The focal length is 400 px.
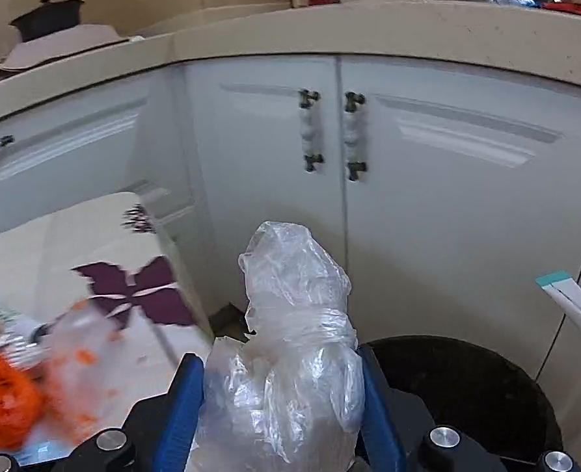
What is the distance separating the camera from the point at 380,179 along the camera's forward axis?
1.686 feet

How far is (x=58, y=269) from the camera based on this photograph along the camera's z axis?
0.299 metres

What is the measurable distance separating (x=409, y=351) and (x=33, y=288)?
1.286 ft

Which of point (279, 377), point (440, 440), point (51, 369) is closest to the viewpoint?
point (440, 440)

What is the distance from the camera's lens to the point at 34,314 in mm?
247

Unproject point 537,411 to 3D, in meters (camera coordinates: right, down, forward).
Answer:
(0.255, 0.172, 0.321)

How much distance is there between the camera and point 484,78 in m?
0.349

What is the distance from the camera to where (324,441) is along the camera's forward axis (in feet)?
0.327

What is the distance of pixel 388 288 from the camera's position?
23.02 inches

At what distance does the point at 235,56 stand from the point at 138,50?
20.0cm

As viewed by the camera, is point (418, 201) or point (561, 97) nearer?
point (561, 97)

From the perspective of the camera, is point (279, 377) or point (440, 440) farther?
point (279, 377)

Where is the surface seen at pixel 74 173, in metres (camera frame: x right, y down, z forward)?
(-0.399, -0.121, 0.659)

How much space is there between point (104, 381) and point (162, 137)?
2.230 feet

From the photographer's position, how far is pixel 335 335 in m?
0.110

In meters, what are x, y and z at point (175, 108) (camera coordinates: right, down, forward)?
(-0.233, -0.263, 0.766)

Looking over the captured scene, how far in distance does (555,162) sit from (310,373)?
0.361 m

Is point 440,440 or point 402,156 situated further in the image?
point 402,156

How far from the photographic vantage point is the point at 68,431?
0.156m

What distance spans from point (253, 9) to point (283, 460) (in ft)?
3.236

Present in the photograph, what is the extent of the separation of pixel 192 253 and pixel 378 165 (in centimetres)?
55.7

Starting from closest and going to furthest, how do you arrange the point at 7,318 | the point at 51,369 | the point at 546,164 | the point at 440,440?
the point at 440,440 < the point at 51,369 < the point at 7,318 < the point at 546,164

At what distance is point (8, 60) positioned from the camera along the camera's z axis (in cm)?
62.1
